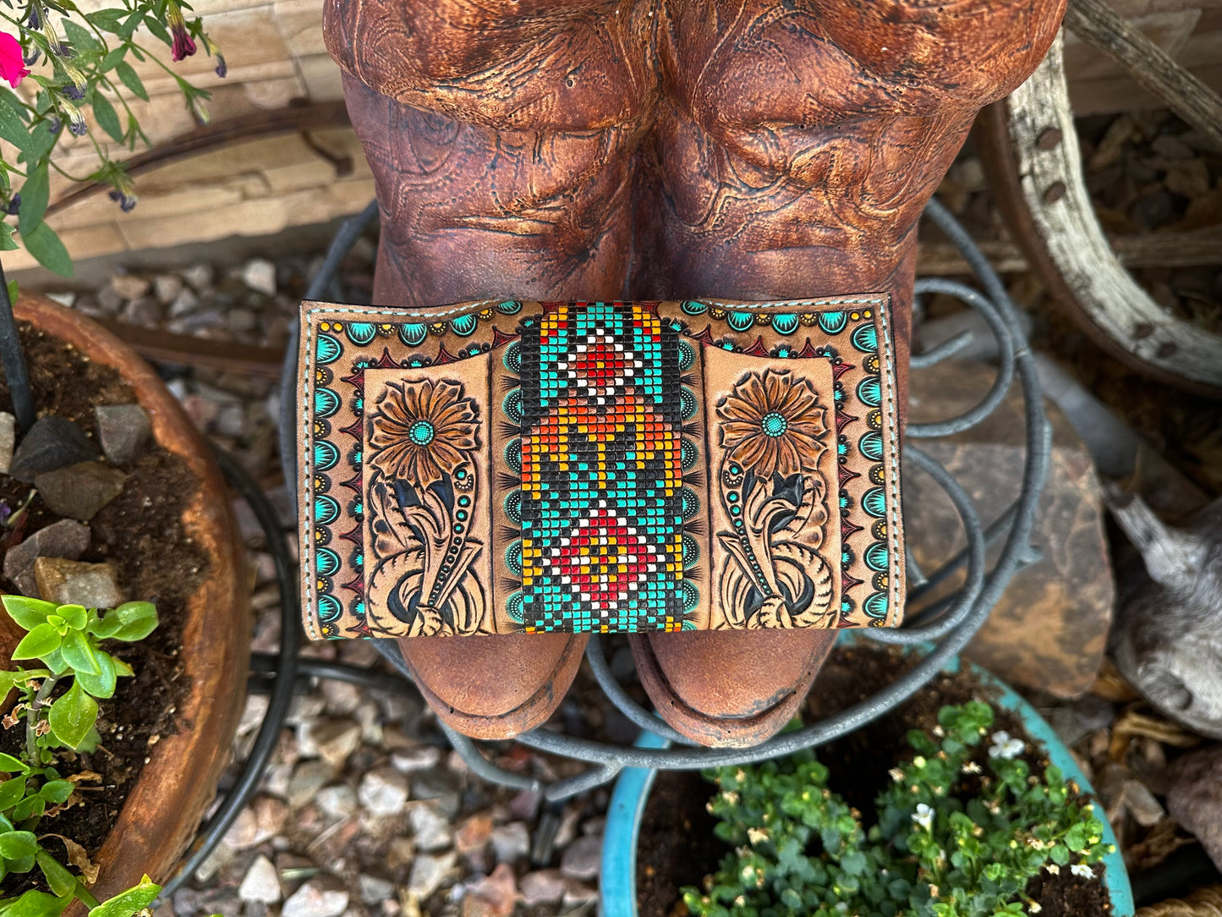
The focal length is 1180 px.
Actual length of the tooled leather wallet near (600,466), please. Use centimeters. Around 18.7 cm long.
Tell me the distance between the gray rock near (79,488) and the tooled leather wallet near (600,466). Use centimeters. 18.1 cm
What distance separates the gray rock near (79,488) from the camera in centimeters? Its depth is about 40.1 cm.
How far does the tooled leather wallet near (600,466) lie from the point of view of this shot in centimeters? Somewhere near 36.6 cm.
